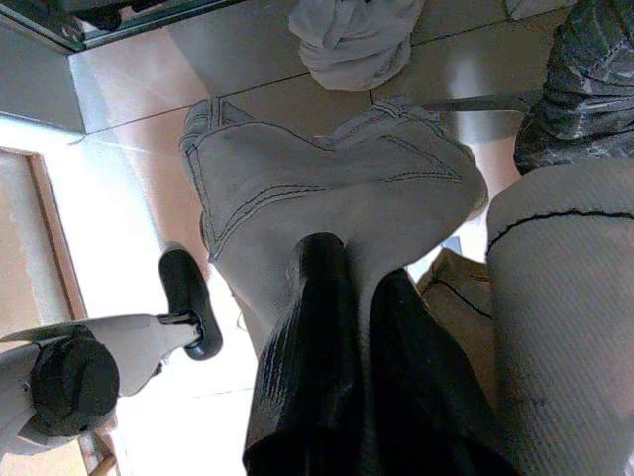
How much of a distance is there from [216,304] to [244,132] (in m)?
0.521

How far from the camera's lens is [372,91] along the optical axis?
0.612 metres

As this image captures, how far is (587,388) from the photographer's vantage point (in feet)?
0.231

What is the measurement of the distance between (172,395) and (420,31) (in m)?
0.720

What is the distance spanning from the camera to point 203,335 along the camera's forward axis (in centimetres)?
64.2

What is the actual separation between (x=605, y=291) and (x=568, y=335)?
0.013 metres

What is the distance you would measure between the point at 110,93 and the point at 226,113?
0.545 m

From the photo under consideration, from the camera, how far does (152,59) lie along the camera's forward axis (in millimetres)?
644

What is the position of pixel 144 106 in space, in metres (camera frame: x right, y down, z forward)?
(-0.280, -0.206, 0.651)

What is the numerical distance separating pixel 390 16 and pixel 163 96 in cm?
37.1

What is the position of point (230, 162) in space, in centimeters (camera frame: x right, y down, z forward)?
(-3.7, -3.1, 17.5)

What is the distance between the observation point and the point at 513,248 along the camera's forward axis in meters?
0.094

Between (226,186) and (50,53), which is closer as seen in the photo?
(226,186)

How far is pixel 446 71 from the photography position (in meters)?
0.606

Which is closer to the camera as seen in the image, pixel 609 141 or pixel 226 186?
pixel 226 186

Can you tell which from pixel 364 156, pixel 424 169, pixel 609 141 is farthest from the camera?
pixel 609 141

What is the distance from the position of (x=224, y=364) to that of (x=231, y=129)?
565mm

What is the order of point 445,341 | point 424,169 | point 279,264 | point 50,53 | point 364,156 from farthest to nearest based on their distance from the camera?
point 50,53
point 364,156
point 424,169
point 279,264
point 445,341

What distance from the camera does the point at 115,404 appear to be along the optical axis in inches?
14.24

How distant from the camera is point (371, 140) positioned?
188mm

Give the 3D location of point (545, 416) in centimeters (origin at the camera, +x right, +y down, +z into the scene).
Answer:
(4.0, 3.2, 7.0)

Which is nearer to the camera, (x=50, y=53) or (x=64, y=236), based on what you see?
(x=50, y=53)

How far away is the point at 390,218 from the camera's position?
10.6 centimetres
